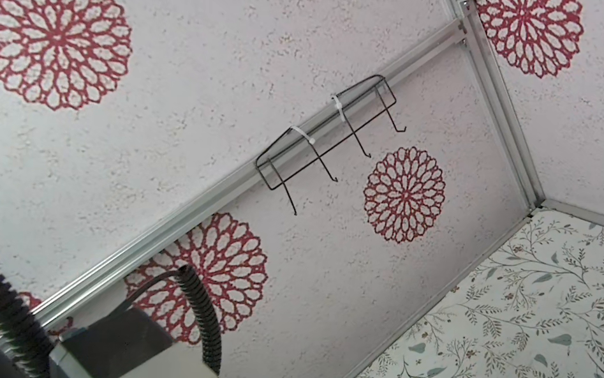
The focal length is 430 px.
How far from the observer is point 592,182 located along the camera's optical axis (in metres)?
0.672

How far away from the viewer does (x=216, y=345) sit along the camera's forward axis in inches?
9.56

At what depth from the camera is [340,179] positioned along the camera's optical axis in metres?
0.736

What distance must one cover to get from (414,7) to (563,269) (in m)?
0.478

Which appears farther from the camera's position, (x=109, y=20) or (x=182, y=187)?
(x=182, y=187)

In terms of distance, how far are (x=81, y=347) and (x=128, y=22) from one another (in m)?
0.560

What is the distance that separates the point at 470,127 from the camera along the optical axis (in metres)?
0.781

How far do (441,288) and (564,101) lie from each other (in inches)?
16.02

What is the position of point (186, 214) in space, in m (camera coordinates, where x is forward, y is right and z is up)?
(0.655, -0.160, -0.034)

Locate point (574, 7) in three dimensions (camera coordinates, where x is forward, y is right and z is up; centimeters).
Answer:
(53.0, 37.4, 23.3)

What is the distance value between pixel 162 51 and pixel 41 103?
161 mm

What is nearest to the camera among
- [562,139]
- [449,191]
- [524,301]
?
[524,301]

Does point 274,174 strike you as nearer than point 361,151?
Yes

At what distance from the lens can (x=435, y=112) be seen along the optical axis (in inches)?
29.75

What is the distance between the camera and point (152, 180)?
668 mm

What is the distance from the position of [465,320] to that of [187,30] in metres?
0.596

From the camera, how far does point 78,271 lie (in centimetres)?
66.9

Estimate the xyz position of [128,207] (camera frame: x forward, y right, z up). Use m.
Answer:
(0.667, -0.242, -0.024)

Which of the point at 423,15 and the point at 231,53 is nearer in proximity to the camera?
the point at 231,53

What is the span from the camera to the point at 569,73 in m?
0.595

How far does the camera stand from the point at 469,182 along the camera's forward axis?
0.805 m

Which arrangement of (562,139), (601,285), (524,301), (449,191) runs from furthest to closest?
(449,191)
(562,139)
(524,301)
(601,285)

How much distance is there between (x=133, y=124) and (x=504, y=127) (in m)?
0.640
